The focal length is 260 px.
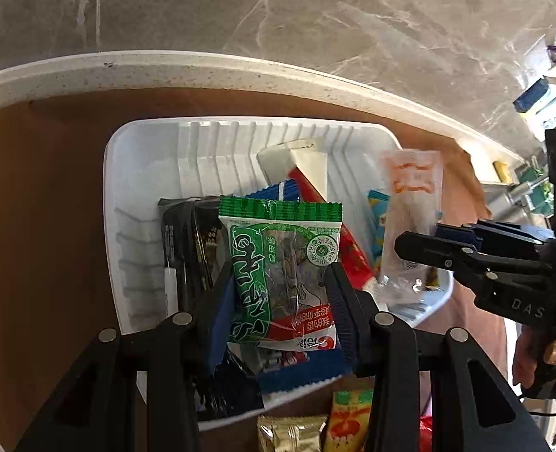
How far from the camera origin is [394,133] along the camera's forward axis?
27.9 cm

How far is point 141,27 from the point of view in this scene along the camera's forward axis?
121 millimetres

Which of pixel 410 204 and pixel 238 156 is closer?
pixel 410 204

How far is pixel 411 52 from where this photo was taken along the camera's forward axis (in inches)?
7.55

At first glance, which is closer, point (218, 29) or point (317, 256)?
point (317, 256)

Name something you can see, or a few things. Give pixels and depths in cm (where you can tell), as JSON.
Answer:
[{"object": "yellow-red packet", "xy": [344, 429]}, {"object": "brown tabletop", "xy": [39, 208]}, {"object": "white ribbed tray", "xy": [152, 144], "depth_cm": 15.9}, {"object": "green seaweed packet", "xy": [284, 270], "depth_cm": 11.8}, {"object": "gold packet", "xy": [290, 446]}, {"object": "black packet", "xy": [186, 245], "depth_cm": 13.4}]

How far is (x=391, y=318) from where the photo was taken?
0.075m

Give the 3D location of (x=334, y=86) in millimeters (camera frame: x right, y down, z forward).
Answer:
(53, -132, 215)

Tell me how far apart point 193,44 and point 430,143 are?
336mm

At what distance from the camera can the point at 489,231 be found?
138 mm

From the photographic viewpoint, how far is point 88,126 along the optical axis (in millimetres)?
139

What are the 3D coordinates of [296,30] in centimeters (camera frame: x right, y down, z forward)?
(1.4, -15.3, 16.0)

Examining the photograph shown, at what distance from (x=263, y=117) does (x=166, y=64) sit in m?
0.089

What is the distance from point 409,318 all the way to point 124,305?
0.199 m

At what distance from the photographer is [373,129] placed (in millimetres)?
244

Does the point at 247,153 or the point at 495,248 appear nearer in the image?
the point at 495,248

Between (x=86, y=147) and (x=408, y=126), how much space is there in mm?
347

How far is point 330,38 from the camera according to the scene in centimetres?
17.1
